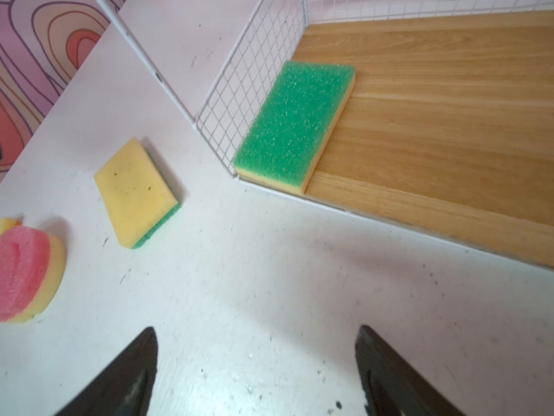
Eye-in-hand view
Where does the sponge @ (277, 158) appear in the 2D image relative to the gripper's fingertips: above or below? Above.
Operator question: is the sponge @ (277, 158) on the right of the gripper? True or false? True.
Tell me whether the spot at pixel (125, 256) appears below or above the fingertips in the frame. Above.
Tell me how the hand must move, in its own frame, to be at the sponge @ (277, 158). Right 0.017 m / up 0.032 m / forward 0.133 m.
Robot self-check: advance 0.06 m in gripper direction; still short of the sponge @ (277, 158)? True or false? True.
